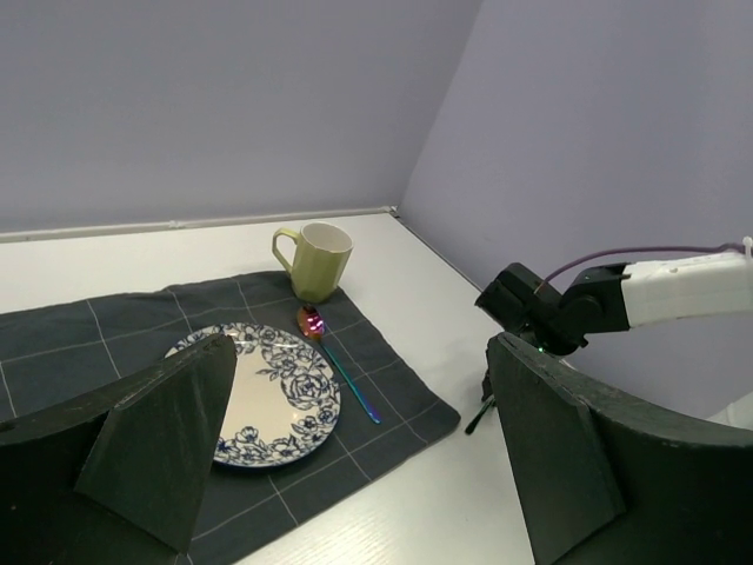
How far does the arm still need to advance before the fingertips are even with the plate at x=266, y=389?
Approx. 7.0 inches.
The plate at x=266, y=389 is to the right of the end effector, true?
No.
